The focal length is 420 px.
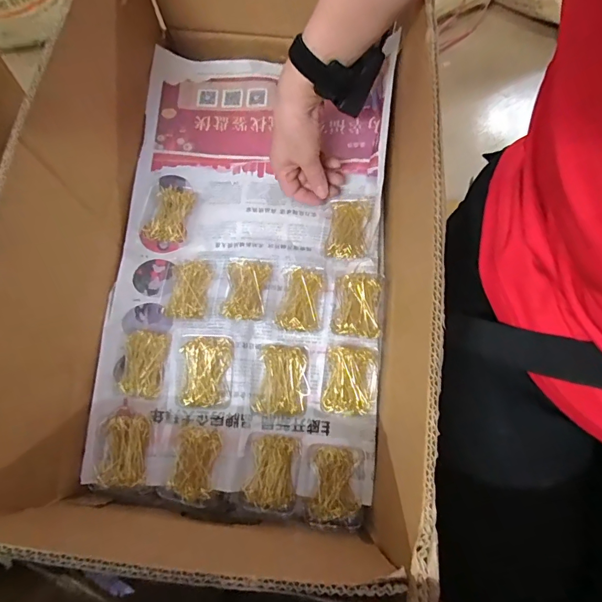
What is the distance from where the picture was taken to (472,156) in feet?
4.022

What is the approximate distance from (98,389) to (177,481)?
13.7 centimetres

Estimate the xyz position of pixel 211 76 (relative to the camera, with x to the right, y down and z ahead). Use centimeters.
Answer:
(-12.4, -31.1, 57.6)

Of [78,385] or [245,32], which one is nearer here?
[78,385]

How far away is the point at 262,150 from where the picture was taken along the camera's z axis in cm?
55.2

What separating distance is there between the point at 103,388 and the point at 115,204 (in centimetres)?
21.7

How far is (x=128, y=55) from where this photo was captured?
492 millimetres

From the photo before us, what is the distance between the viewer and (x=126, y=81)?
49.7 centimetres

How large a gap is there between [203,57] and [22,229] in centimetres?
41.1

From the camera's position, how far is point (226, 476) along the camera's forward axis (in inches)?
17.18

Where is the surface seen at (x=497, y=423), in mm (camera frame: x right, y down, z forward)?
(162, 101, 343)

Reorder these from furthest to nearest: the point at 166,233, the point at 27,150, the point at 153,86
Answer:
1. the point at 153,86
2. the point at 166,233
3. the point at 27,150

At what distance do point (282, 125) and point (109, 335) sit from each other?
304mm

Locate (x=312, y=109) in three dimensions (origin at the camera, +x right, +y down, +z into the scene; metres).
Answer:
(0.012, -0.199, 0.435)

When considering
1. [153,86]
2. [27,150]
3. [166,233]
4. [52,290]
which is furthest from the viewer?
[153,86]

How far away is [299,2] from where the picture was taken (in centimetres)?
53.2

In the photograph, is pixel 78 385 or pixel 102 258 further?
pixel 102 258

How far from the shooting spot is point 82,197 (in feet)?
1.448

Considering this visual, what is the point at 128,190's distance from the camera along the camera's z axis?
51.3 centimetres

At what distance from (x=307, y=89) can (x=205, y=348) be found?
289 millimetres

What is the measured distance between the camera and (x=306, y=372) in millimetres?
466

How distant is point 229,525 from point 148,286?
28.5 centimetres

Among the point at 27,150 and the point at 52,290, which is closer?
the point at 27,150
